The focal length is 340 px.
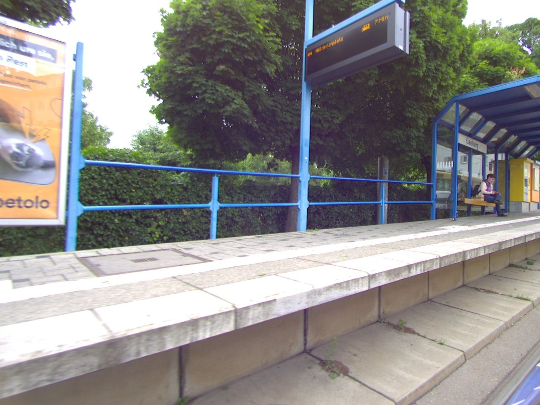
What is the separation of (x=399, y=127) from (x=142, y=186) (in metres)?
6.50

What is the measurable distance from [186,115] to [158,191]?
159 cm

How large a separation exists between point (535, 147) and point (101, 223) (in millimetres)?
18796

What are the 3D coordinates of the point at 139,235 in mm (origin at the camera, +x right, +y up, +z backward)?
(-2568, -624, -6675)

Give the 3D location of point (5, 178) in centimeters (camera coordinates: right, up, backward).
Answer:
(-243, 21, -314)

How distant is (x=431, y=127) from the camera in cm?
946

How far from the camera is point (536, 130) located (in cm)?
1150

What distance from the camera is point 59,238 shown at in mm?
5905

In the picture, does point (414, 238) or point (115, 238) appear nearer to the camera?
point (414, 238)

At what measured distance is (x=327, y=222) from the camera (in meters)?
10.3

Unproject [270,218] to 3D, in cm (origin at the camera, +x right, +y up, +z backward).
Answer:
(3, -42, -924)

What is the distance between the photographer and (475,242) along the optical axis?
3985 millimetres

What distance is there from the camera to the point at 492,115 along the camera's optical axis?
9.70 meters

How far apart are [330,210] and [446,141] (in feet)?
15.4

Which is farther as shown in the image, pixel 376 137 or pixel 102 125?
pixel 102 125

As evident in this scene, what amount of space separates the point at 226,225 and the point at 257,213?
1.08 m

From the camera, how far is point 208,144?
266 inches

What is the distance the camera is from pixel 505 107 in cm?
924

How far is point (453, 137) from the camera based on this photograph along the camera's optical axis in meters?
9.88

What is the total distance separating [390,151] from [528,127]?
4.96 m

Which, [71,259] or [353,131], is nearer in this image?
[71,259]

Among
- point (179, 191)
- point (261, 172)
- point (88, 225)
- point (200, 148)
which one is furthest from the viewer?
point (200, 148)

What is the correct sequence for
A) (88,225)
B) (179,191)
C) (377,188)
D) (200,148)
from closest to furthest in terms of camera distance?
1. (88,225)
2. (179,191)
3. (200,148)
4. (377,188)
